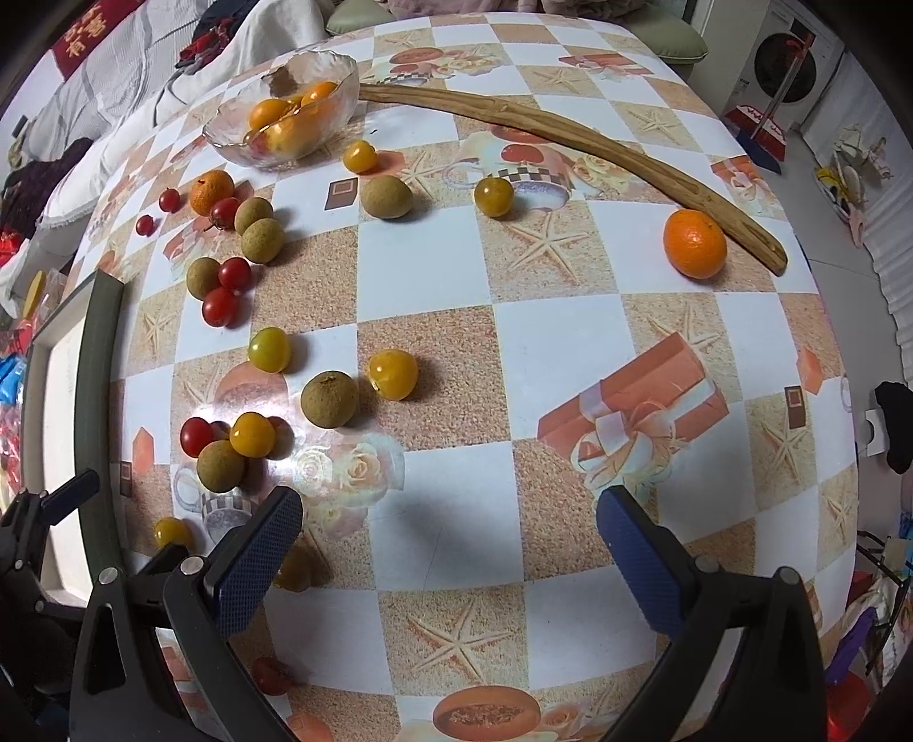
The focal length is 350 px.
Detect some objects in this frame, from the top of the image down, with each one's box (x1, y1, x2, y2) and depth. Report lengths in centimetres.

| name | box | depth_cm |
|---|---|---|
| long wooden stick | [359, 84, 787, 276] | 15.9 |
| yellow cherry tomato | [342, 140, 378, 174] | 17.5 |
| orange fruit | [189, 170, 235, 216] | 17.5 |
| yellow cherry tomato | [474, 176, 514, 218] | 15.8 |
| orange fruit | [663, 209, 727, 280] | 13.4 |
| red cherry tomato | [218, 256, 252, 291] | 16.8 |
| red cherry tomato | [202, 287, 237, 327] | 16.1 |
| yellow cherry tomato | [248, 327, 292, 373] | 15.0 |
| yellow cherry tomato | [367, 349, 418, 401] | 14.1 |
| yellow cherry tomato | [229, 412, 276, 458] | 14.3 |
| red cherry tomato | [180, 417, 214, 458] | 14.6 |

